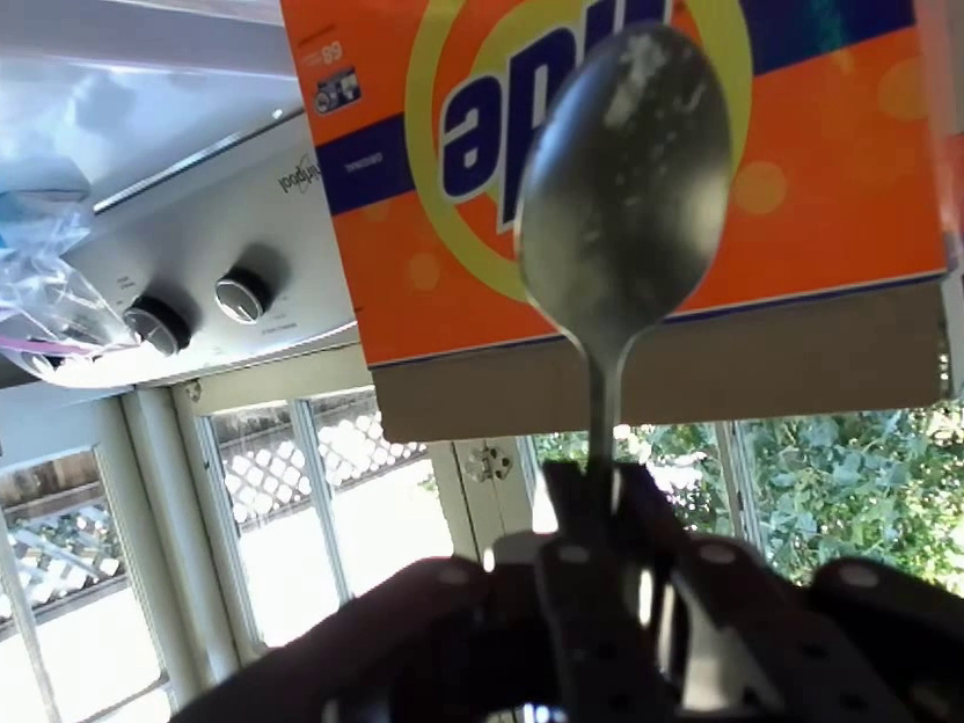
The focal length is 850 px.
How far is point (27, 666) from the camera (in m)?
2.080
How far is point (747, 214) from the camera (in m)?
0.259
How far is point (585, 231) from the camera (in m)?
0.145
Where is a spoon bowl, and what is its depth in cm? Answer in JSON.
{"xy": [628, 184], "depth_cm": 14.1}
